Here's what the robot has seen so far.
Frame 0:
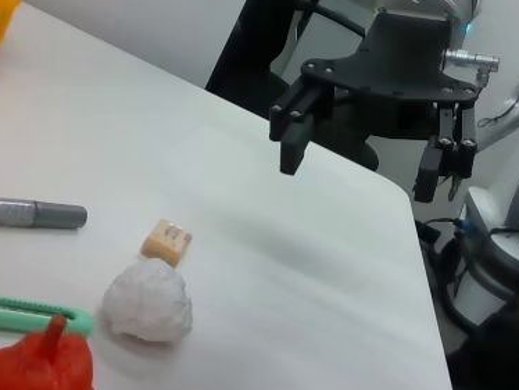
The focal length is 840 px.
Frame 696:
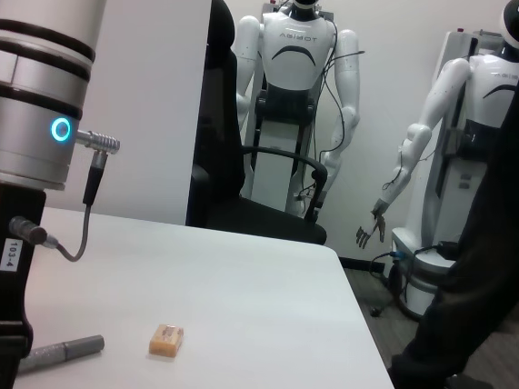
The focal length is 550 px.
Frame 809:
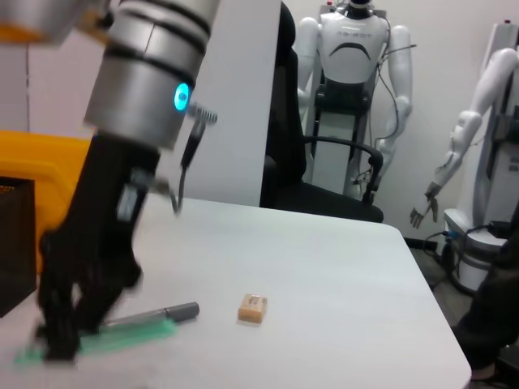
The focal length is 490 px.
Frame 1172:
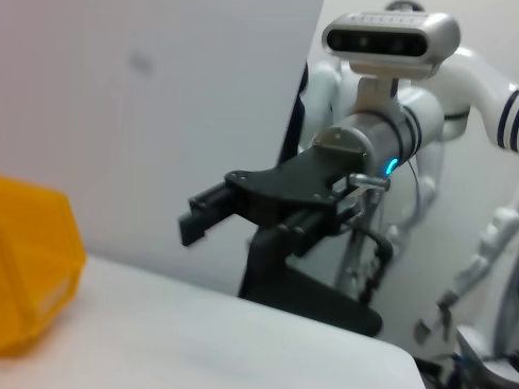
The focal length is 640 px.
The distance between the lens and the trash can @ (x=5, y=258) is 47.7 cm.
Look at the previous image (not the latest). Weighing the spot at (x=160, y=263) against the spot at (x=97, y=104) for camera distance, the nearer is the spot at (x=97, y=104).
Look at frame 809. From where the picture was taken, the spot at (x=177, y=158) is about 85.6 cm away.
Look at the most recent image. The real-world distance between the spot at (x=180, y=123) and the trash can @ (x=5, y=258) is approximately 39.8 cm.
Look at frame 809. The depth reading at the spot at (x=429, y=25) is 256.1 cm.
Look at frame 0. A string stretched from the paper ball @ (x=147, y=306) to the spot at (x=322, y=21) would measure 222.3 cm.
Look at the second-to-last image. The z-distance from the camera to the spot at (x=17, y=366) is 36.7 cm.
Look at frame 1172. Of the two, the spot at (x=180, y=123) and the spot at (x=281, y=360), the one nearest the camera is the spot at (x=281, y=360).
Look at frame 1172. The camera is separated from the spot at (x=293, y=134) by 210.0 cm.
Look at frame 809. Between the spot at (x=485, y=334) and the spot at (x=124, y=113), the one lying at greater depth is the spot at (x=485, y=334).
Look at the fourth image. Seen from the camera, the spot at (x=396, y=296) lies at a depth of 289.3 cm.
